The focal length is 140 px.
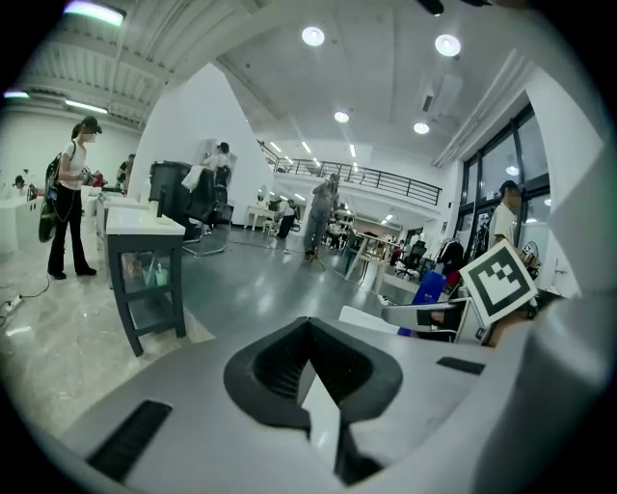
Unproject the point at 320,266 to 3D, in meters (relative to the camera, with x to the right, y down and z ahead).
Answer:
(0.246, 0.381, 2.588)

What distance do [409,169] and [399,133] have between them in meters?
1.460

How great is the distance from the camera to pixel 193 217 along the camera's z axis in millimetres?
1435

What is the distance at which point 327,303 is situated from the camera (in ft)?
4.499

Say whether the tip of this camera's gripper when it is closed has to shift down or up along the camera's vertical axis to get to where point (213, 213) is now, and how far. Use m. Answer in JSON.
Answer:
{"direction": "up", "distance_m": 0.420}

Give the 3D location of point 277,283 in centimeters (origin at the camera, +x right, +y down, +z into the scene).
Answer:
(-31.3, 39.6, 148.7)

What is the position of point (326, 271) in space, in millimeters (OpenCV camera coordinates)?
(325, 436, 2398)

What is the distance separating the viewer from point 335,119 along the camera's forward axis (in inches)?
178.53

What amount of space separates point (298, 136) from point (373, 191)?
4.536 meters

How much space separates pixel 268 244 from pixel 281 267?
47.68 inches

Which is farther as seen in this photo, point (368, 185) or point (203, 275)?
point (368, 185)

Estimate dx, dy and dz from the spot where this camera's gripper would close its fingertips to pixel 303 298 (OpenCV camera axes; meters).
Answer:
(-0.043, 0.452, 1.227)

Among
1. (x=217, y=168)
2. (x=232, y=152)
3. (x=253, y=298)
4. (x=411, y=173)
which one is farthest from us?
(x=411, y=173)

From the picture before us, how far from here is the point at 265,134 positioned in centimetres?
647.7

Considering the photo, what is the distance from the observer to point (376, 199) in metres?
5.275

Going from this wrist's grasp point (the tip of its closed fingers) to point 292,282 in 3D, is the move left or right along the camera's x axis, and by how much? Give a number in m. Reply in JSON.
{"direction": "left", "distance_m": 0.171}

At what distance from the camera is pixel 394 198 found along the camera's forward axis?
16.098 ft

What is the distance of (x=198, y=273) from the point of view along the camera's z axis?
112.5cm

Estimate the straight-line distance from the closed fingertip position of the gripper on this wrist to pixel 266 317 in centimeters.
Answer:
96.1

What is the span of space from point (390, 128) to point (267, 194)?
5158 mm

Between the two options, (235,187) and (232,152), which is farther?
(235,187)

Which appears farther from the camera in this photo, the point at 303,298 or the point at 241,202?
the point at 241,202

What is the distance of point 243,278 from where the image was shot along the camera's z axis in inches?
53.11

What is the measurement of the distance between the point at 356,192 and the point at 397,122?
308.4 centimetres

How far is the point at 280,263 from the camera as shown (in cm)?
208.7

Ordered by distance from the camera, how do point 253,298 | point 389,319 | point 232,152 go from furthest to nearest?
point 232,152
point 253,298
point 389,319

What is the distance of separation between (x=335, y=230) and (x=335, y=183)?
10.682ft
